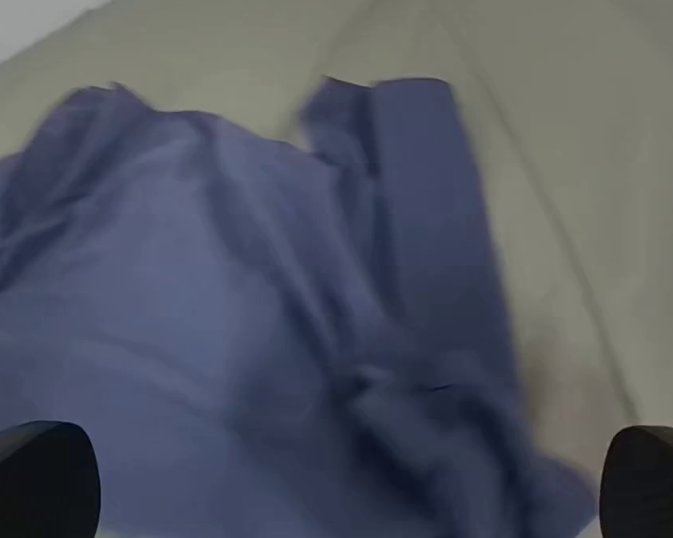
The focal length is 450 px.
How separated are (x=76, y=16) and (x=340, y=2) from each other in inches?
34.22

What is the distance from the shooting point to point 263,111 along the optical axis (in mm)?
337

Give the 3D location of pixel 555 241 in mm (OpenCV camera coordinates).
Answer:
(113, -12, 215)

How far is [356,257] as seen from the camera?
8.90 inches

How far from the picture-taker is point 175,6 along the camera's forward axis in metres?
0.586

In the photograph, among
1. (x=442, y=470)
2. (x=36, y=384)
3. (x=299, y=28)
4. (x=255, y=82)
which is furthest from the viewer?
(x=299, y=28)

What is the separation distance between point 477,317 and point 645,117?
18.4 centimetres

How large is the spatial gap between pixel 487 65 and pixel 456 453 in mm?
271

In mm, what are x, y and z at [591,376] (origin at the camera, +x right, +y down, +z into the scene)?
(110, 50, 176)

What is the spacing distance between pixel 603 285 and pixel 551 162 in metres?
0.084

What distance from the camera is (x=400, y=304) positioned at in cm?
20.9

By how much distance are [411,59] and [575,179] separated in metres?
0.169

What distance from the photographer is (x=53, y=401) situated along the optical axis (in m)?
0.226

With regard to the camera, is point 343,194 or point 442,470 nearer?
point 442,470

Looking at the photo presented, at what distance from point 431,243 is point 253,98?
8.51 inches

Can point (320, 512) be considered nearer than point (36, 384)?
Yes

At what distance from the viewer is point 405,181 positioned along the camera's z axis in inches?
9.65

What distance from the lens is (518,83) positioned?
0.282 m

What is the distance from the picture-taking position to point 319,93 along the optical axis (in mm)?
318

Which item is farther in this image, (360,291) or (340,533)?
(360,291)

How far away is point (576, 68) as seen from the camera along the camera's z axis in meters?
0.276

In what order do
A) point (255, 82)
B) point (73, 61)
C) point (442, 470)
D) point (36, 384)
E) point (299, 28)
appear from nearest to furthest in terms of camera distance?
point (442, 470), point (36, 384), point (255, 82), point (299, 28), point (73, 61)

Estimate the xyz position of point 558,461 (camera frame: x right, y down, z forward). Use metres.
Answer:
(0.087, 0.080, 0.159)
